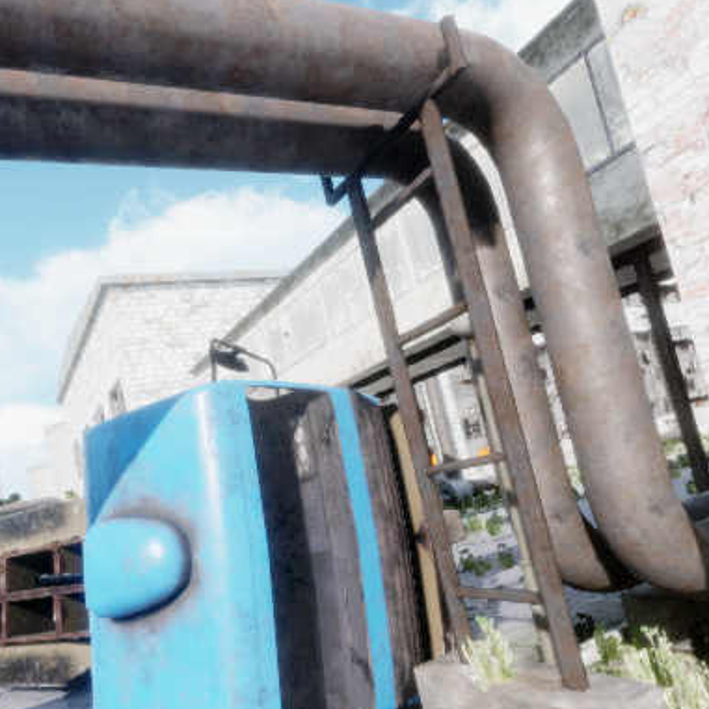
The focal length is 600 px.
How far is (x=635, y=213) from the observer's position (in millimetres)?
8355

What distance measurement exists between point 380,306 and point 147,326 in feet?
60.4

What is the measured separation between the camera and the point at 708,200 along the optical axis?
12.1ft

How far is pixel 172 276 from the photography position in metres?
22.7

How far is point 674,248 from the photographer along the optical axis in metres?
3.84

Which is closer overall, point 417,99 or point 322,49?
point 322,49

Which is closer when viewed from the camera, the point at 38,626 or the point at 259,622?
the point at 259,622

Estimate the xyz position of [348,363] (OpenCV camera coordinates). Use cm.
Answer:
(-19, 29, 1381)

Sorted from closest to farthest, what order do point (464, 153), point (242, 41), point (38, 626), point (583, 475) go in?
point (242, 41), point (583, 475), point (464, 153), point (38, 626)

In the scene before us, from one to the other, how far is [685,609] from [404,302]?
24.7ft

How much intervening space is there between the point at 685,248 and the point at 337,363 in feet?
35.0

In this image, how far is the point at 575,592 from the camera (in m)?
8.48

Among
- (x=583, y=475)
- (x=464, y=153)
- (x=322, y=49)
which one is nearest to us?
(x=322, y=49)

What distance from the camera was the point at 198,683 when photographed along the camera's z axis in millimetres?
4027

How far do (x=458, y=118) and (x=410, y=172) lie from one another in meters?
0.69

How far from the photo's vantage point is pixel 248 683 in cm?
398

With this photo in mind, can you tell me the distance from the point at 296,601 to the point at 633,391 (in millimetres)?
3620

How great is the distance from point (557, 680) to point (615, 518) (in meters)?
1.25

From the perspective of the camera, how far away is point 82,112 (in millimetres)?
3935

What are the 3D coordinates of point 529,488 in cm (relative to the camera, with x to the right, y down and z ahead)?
(115, 92, 407)

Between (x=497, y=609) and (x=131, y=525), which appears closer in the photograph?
(x=131, y=525)

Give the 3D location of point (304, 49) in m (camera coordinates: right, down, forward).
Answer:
(-0.34, -1.85, 3.98)

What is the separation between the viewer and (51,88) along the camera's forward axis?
3.83 m
